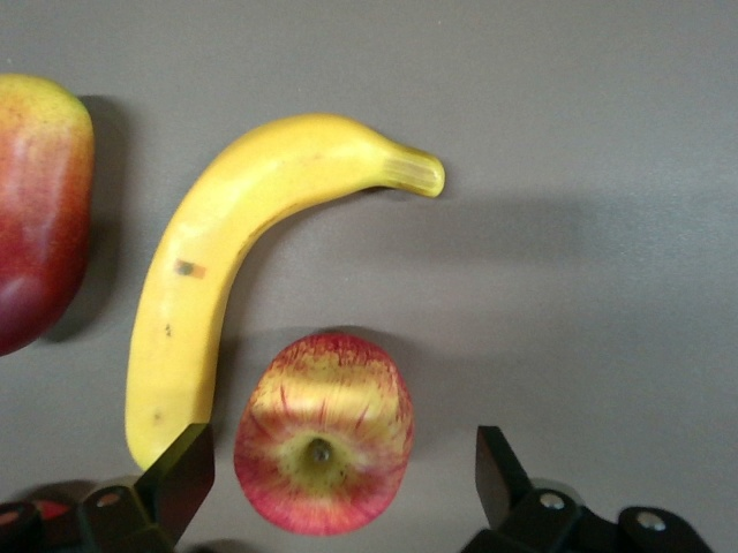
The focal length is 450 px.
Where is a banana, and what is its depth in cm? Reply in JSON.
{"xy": [231, 277], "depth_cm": 19.0}
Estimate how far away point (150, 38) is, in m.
0.20
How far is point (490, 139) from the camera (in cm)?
20.3
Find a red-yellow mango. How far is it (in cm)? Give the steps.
Pixel: (40, 207)
Edges: (47, 81), (47, 330)
Size in the image = 330 - 81 = 249 px
Real size: about 10.3 cm
Distance from the camera = focal length * real size / size in the image = 450 * 10.3 / 249 = 18.6 cm
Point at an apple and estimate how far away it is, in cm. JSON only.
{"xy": [325, 449], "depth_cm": 16.4}
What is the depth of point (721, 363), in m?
0.21
